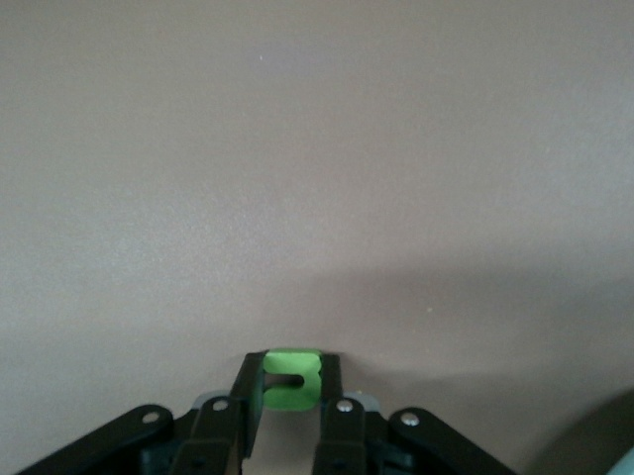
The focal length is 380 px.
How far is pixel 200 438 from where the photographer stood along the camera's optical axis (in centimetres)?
10.0

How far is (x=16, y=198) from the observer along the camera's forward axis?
0.183 m

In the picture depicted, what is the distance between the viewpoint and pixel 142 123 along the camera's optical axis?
0.178m

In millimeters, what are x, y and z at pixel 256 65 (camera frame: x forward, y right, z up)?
(174, -29, 79)

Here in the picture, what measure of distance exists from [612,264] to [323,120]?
0.132 m

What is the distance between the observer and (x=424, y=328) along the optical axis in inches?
6.22

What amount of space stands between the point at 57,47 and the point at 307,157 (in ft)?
0.449

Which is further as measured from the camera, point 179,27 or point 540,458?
point 179,27

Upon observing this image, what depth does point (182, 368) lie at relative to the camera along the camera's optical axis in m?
0.168

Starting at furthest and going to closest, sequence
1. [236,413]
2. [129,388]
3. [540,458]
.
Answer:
1. [129,388]
2. [540,458]
3. [236,413]

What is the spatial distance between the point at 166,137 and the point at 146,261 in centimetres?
5.8

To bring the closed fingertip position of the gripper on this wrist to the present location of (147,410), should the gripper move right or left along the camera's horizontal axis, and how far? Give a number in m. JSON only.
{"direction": "left", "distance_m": 0.040}

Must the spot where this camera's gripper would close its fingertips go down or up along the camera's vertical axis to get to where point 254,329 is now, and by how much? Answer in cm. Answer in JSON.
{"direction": "up", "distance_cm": 2.1}

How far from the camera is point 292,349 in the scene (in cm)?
16.1

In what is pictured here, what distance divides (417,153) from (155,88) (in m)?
0.125

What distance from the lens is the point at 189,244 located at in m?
0.171

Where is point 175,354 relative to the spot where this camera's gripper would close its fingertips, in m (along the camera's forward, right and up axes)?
(0.005, -0.053, 0.008)

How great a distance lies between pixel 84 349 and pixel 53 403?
0.093ft

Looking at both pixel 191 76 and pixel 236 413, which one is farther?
pixel 191 76

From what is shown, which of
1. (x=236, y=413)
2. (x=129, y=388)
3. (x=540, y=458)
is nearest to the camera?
(x=236, y=413)

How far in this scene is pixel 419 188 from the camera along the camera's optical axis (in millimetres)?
162

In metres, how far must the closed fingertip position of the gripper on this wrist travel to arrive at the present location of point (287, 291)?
0.037

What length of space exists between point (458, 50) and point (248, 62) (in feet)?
0.305

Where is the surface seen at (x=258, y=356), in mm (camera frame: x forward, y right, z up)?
(155, -25, -48)

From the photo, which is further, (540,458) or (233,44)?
(233,44)

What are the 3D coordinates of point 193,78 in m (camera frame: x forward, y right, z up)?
(0.177, -0.058, 0.074)

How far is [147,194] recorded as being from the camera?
0.575 ft
